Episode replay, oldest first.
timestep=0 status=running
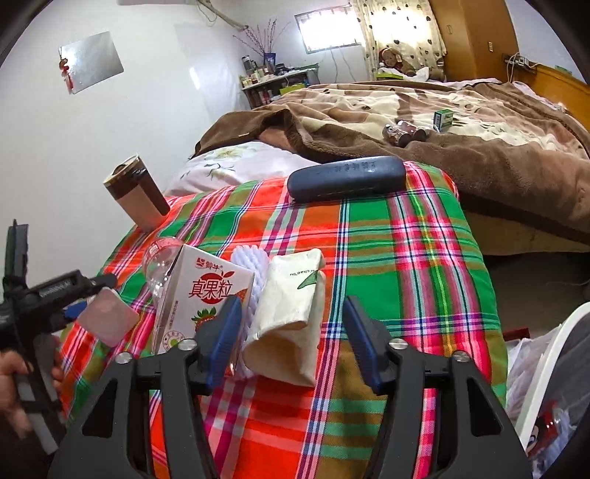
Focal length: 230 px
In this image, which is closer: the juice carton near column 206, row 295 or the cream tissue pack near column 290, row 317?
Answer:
The cream tissue pack.
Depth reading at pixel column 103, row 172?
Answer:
0.846 m.
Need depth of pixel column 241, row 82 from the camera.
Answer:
1.861 m.
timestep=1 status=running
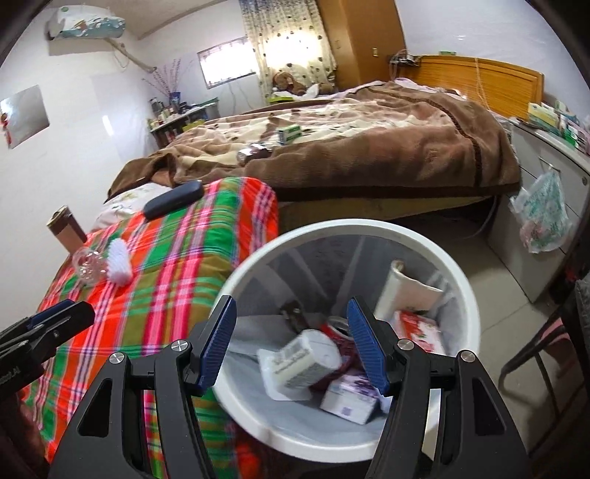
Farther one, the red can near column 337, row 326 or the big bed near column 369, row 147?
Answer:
The big bed.
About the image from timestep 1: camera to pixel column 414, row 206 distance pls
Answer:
0.612 m.
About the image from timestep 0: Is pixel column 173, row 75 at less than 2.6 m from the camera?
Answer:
Yes.
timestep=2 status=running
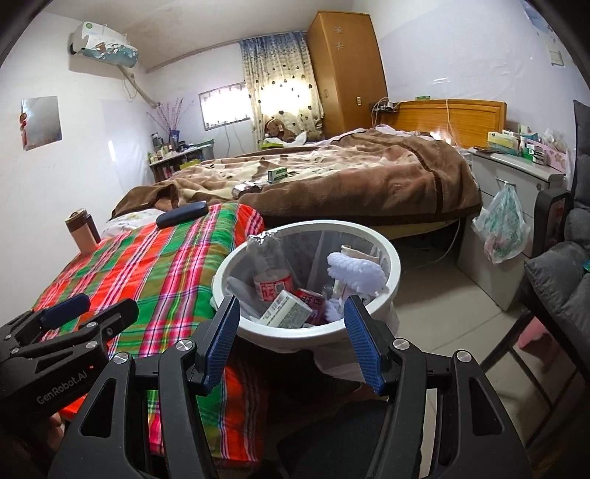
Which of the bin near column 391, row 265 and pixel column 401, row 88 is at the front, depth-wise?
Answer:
The bin near column 391, row 265.
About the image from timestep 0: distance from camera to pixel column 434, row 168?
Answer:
0.266 m.
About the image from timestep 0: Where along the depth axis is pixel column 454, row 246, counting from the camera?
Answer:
0.161 m.
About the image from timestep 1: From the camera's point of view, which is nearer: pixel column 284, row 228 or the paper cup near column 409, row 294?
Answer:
The paper cup near column 409, row 294.
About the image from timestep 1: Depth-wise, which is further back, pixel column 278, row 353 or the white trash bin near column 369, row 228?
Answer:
The white trash bin near column 369, row 228.
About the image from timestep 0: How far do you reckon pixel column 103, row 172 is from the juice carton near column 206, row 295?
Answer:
1.239 m.
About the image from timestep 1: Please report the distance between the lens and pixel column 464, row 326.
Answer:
0.133 m.
